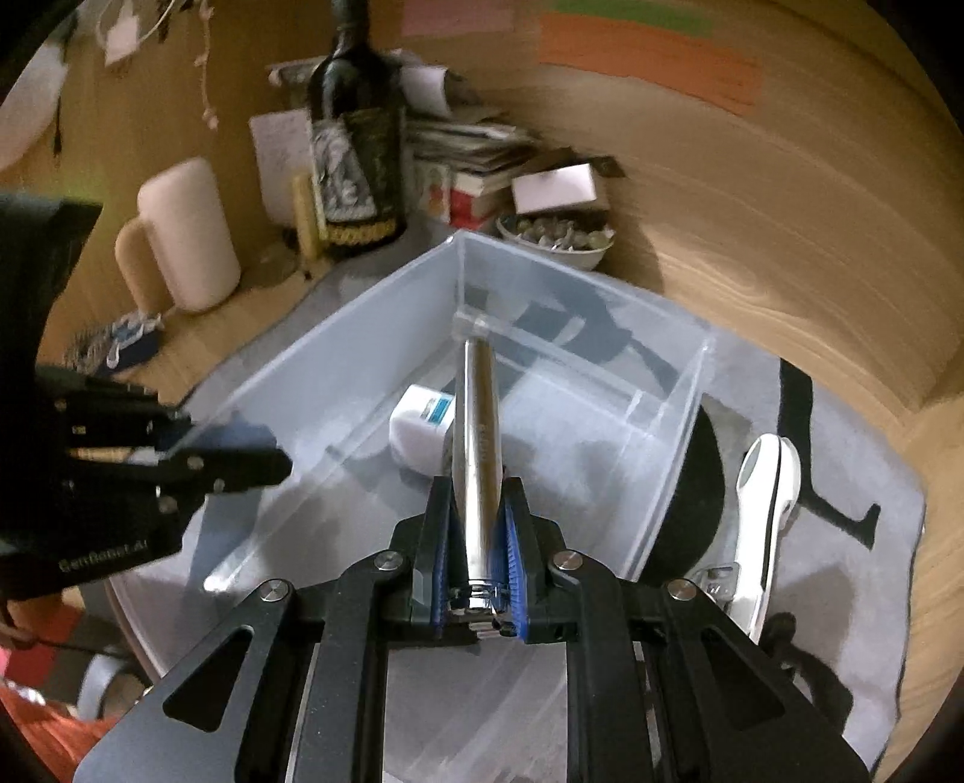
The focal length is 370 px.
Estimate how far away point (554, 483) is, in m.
0.192
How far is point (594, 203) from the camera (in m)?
0.278
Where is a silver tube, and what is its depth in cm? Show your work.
Location: (476, 450)
Edges: (452, 475), (502, 473)
Size in pixels = √((502 − 452)² + (475 − 473)²) = 50 px
Physical size ≈ 1.5 cm
Distance = focal length × physical size / size in pixels = 370 × 1.5 / 50 = 11.1 cm
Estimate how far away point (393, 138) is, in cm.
23.5
